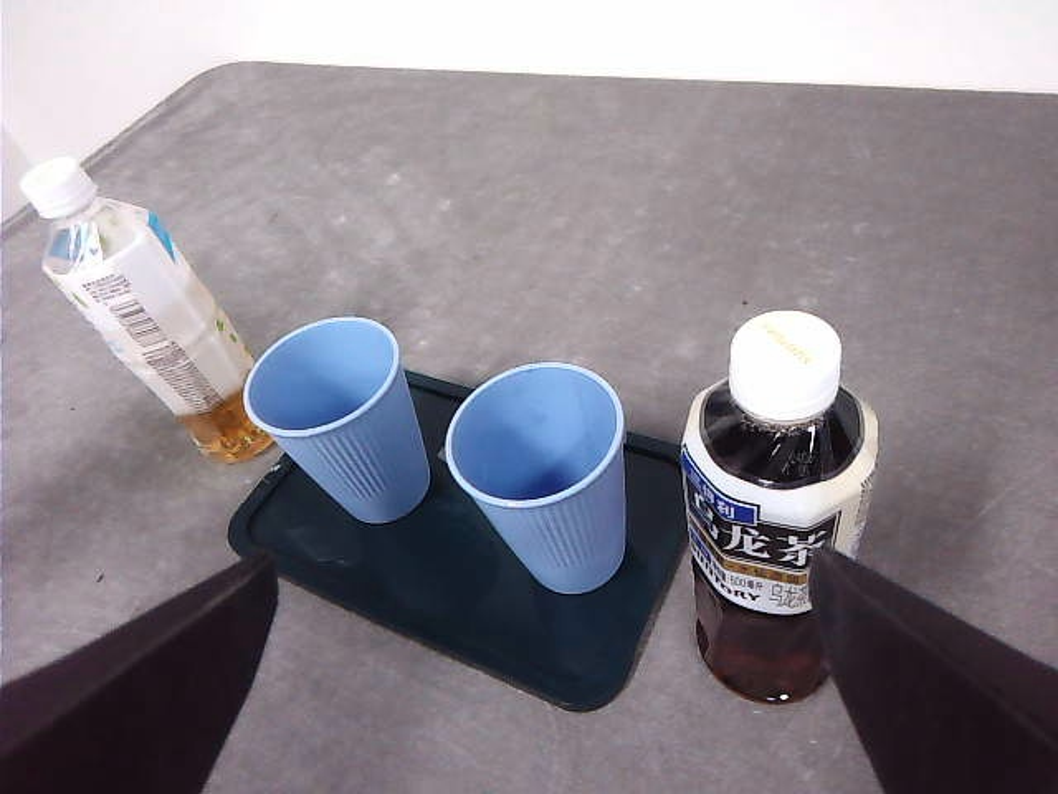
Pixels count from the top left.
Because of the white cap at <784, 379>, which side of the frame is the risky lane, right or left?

right

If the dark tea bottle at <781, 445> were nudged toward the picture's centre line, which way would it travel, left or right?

left

